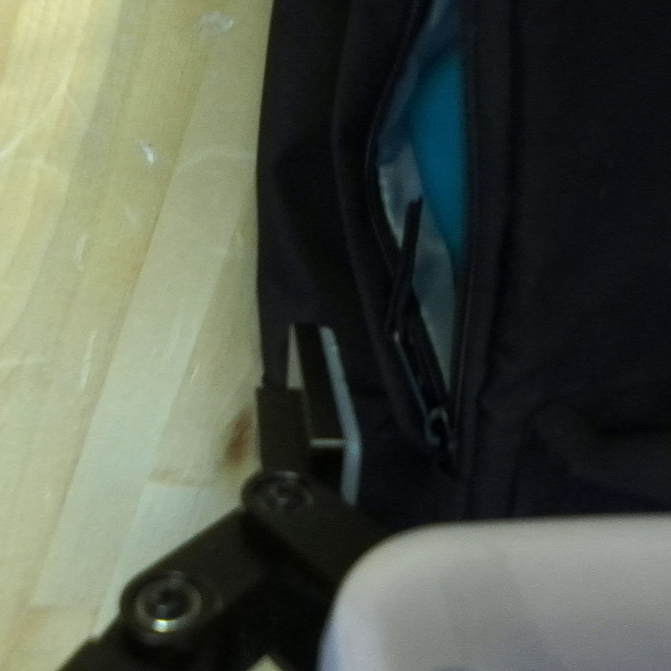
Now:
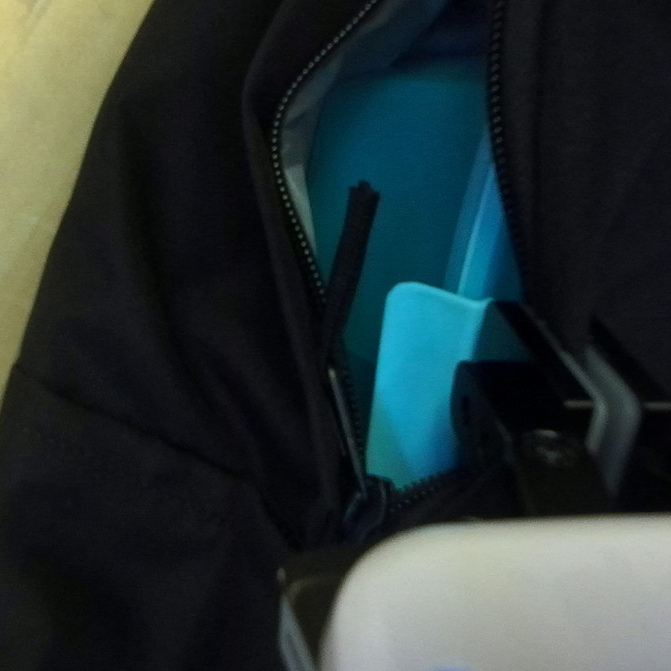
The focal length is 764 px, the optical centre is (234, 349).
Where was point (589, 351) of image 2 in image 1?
moved
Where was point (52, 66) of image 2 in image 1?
out of view
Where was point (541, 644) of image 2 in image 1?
on the gripper
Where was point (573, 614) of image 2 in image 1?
on the gripper
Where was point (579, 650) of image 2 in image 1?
on the gripper
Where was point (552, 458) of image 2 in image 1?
on the gripper
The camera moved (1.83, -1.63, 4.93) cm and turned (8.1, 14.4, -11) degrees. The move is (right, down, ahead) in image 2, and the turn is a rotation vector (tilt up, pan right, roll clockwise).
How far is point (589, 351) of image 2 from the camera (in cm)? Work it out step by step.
Match in image 1: it moved, so can't triangulate
Depth ~ 14.8 cm
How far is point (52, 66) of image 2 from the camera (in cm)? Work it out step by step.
Match in image 1: out of view, so can't triangulate
Depth ~ 19.5 cm
